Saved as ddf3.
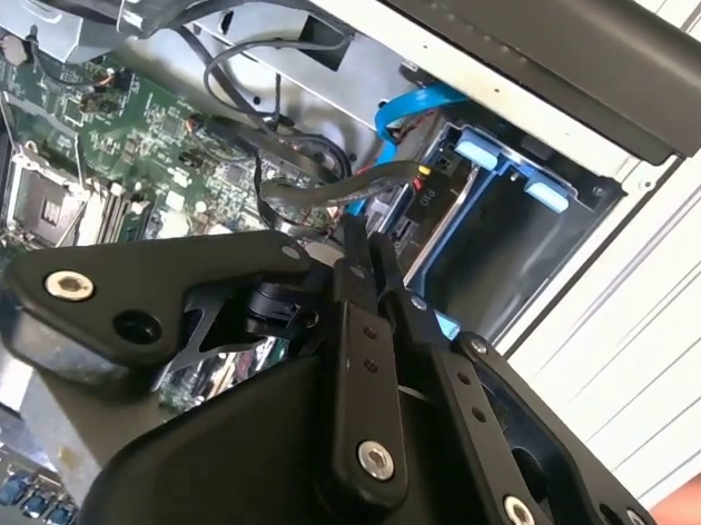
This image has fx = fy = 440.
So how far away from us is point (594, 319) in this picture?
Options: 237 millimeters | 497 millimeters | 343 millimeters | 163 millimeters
343 millimeters
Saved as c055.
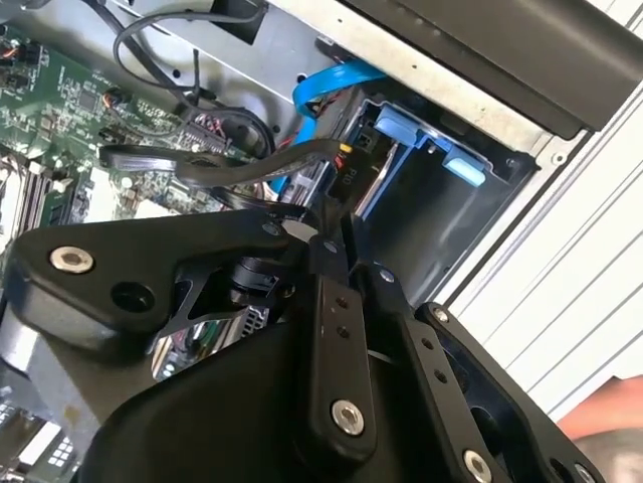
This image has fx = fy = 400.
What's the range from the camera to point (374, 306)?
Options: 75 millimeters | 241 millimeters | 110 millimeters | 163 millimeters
110 millimeters
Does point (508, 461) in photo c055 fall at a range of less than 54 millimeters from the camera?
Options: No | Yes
No
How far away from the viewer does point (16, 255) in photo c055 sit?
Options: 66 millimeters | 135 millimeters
66 millimeters
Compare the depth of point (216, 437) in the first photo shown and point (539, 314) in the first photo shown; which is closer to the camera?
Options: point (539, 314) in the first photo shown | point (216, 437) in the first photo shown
point (216, 437) in the first photo shown
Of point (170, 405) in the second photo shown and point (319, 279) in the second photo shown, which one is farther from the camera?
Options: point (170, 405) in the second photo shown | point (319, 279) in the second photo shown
point (319, 279) in the second photo shown
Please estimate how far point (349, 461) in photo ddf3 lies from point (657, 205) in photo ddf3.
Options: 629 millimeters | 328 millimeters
328 millimeters
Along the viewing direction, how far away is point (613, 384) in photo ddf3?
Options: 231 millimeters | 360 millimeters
360 millimeters
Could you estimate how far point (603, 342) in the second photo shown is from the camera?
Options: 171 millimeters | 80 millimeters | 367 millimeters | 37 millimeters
367 millimeters
